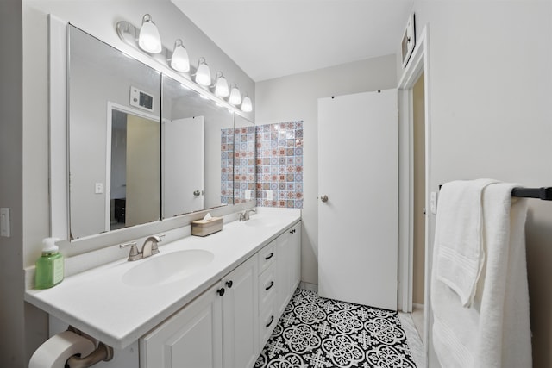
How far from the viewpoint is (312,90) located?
7.41 feet

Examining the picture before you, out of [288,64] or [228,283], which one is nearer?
[228,283]

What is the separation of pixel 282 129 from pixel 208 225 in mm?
1383

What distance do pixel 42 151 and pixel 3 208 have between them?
0.96 feet

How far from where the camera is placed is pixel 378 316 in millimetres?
1828

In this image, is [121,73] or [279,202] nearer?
[121,73]

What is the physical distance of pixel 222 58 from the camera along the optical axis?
1.95 m

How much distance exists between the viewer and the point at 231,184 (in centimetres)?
214

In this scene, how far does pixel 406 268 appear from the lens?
189cm

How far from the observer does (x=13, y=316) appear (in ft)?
2.70

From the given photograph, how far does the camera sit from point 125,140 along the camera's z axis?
3.78 feet

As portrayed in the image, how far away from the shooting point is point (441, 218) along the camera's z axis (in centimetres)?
74

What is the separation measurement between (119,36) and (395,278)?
2665 mm

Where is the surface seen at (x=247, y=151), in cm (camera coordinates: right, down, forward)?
(-32, -38, 237)

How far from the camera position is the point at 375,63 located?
2043 millimetres

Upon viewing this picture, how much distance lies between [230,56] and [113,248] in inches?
75.4

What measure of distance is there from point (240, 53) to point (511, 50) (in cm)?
195

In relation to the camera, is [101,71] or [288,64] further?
[288,64]

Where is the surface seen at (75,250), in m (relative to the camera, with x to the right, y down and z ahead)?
(-0.90, 0.30, 0.92)

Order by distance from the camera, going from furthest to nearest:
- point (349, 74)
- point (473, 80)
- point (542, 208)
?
1. point (349, 74)
2. point (473, 80)
3. point (542, 208)

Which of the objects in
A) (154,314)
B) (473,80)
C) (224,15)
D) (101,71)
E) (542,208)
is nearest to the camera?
(542,208)

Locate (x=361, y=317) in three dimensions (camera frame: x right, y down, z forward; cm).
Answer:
(76, 118, 182)

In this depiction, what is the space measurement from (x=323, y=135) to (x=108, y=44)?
1713 mm
